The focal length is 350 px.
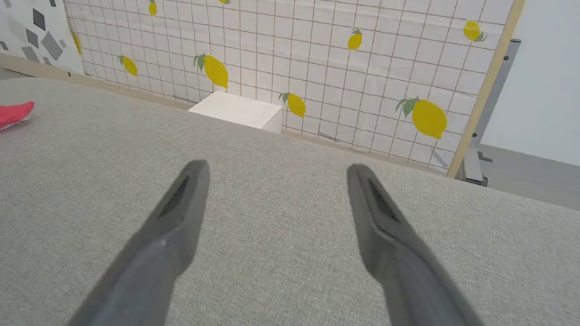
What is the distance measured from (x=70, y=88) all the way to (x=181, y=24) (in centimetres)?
51.4

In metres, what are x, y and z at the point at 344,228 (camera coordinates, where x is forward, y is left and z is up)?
(0.311, -0.048, -0.056)

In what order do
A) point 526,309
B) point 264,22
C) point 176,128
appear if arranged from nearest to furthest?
point 526,309, point 176,128, point 264,22

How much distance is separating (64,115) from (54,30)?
0.992m

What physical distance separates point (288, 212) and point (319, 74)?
64.3 centimetres

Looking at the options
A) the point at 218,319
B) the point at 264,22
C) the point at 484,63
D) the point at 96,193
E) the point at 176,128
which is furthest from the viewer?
the point at 264,22

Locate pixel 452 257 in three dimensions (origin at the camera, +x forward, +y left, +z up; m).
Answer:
(0.296, -0.131, -0.076)

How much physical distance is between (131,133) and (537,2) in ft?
3.012

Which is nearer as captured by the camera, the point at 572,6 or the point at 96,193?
the point at 96,193

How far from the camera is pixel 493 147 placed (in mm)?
1030

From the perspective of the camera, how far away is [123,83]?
1171 millimetres

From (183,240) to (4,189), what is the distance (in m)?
0.326

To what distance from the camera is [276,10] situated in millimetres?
843

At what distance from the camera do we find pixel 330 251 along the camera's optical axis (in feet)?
0.941

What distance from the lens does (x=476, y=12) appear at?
0.703 metres

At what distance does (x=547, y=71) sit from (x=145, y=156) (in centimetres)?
95.9

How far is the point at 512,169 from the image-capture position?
1042 mm

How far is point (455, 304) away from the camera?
66 millimetres

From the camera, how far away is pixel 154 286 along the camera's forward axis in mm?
75

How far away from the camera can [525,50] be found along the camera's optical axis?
0.866 meters

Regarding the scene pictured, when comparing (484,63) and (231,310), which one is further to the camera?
(484,63)

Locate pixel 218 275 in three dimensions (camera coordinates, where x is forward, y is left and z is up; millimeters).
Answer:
(257, 52, -82)
